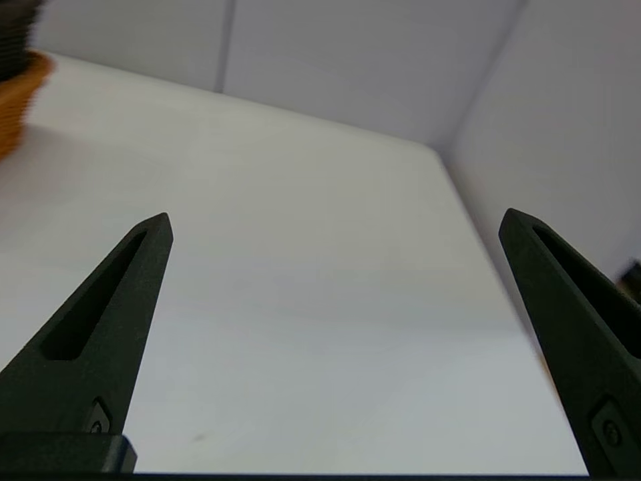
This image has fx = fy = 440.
how far is the spot at pixel column 192, row 23 from the spot at pixel column 299, row 59 in real life
(in millimeters) No need to be exact. Answer in JSON.
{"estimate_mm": 174}
How distant is the spot at pixel column 479, row 326 from the spot at pixel column 559, row 281? (in millimeters) No need to be exact. Answer in JSON.
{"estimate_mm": 411}
From where this photo was taken, how far away is the spot at pixel column 256, row 22? (in millimeters) No need to be exact. Answer in JSON.
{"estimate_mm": 641}
For this image, determine the depth of the spot at pixel column 559, row 281. (in millimeters) No need to be exact. Answer in JSON.
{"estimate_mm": 107}
is the spot at pixel column 192, row 23 closer than 400 millimetres to the camera
Answer in JSON.
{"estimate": false}
Let me know the depth of the spot at pixel column 299, row 59. (in millimeters) No need to be exact. Answer in JSON.
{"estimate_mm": 682}
Kindly provide the distance between the spot at pixel column 256, row 22 and the spot at pixel column 471, row 31. (in millimeters) No need to be exact. Answer in JSON.
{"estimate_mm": 331}
